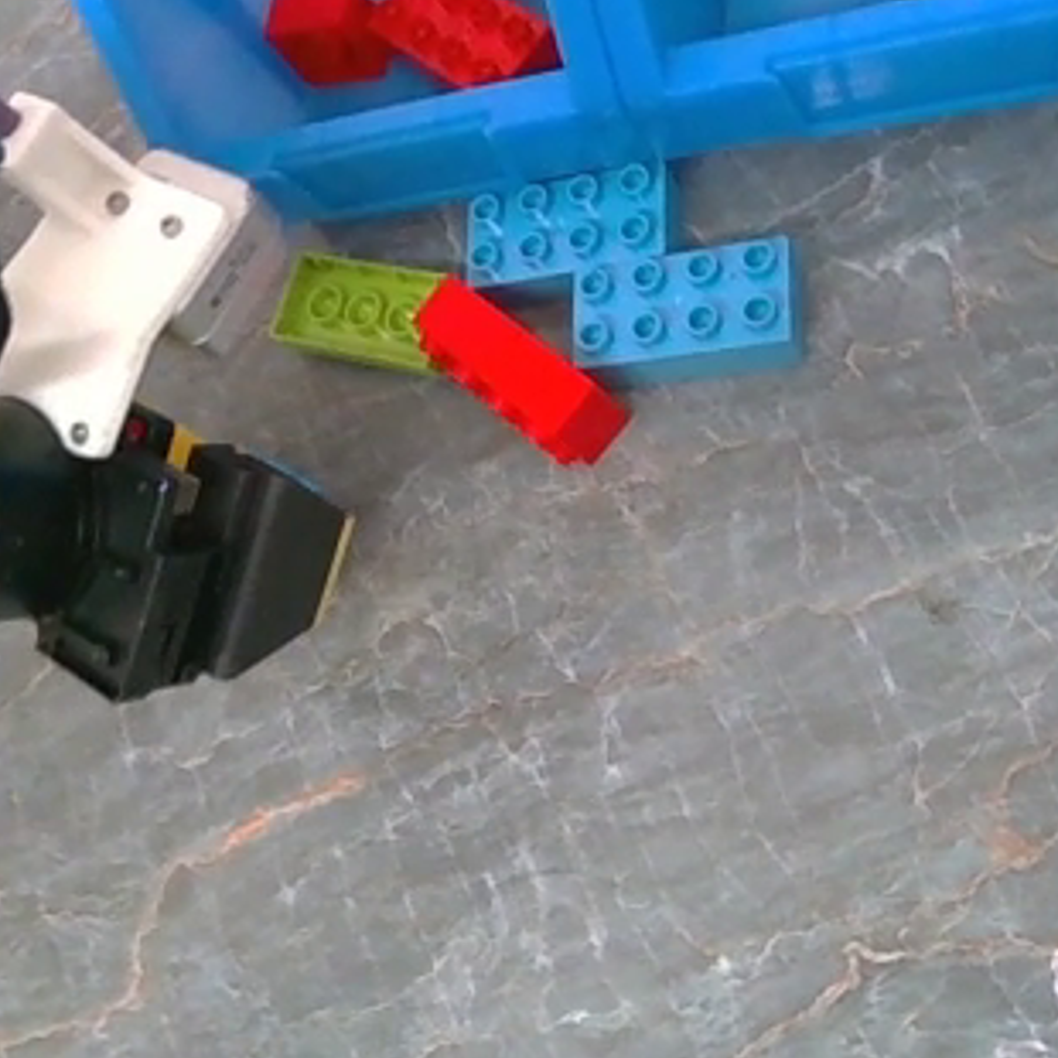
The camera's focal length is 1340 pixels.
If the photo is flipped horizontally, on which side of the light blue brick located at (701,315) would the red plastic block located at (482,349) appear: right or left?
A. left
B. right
B. right

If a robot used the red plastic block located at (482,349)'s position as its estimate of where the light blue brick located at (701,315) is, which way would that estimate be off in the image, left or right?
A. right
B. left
B. left

